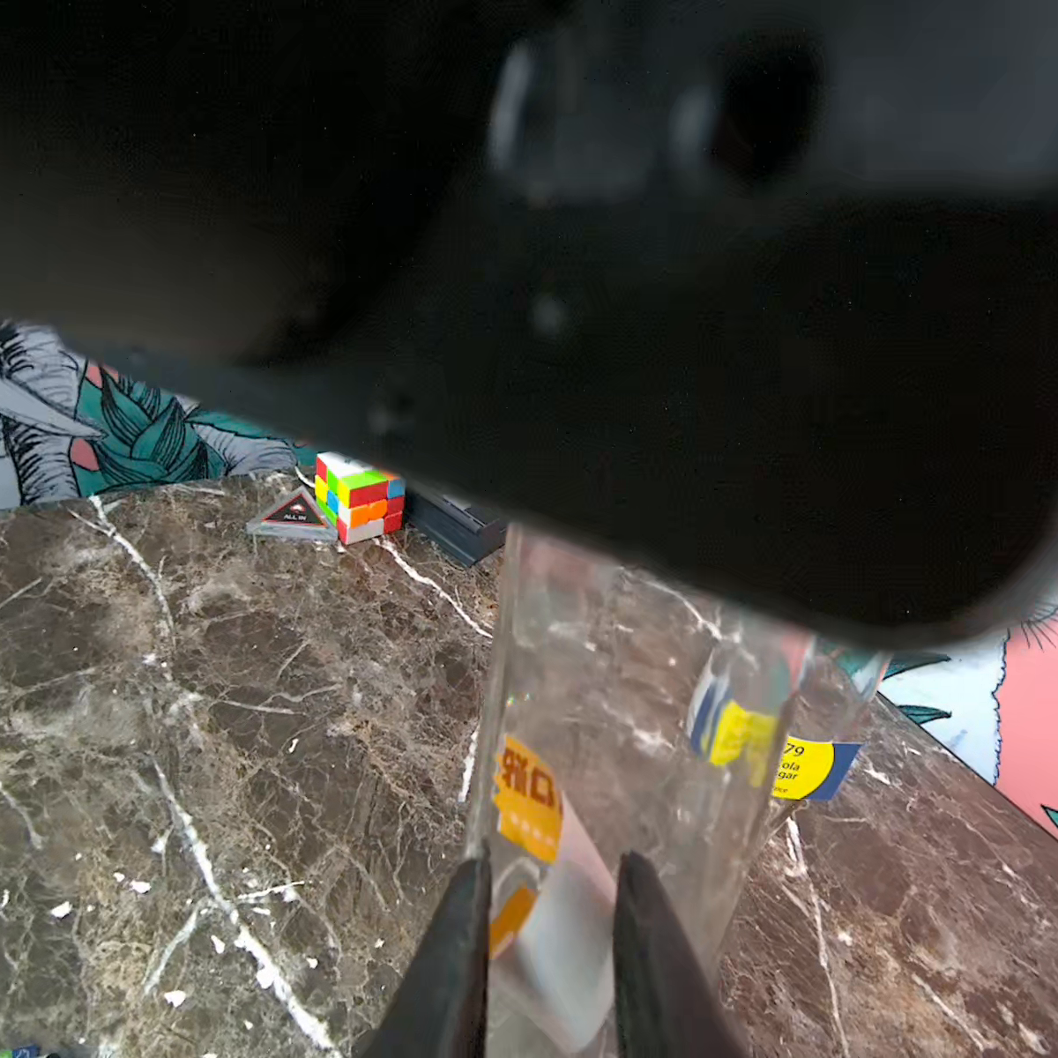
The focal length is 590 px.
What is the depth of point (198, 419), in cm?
55.0
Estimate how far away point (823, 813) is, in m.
0.421
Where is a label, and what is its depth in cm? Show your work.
Pixel: (816, 765)
Opposite edges: (780, 767), (845, 774)
Size in pixels = √((845 − 780)² + (774 − 767)²) = 65 px
Actual size ≈ 3.3 cm
Distance from the camera = focal length × actual size / size in pixels = 590 × 3.3 / 65 = 30.0 cm
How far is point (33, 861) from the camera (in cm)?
28.6
